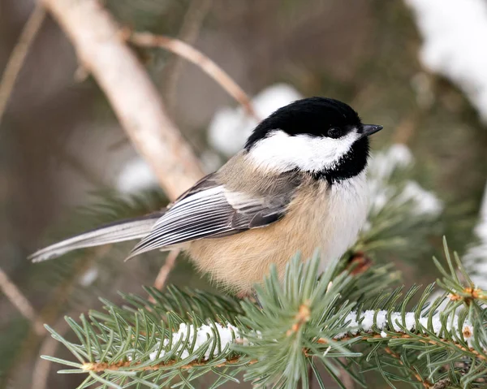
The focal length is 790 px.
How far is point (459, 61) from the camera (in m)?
0.28
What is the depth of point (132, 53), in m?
0.28
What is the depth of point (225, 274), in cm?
23.5
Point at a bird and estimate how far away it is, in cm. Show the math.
Position in the image: (264, 199)
Edge pixels: (32, 260), (381, 128)
Apparent size = sqrt((381 - 32)^2 + (260 - 128)^2) = 373 px
Actual size: about 11.0 cm
Distance = focal length * actual size / apparent size = 790 * 11.0 / 373 = 23.3 cm
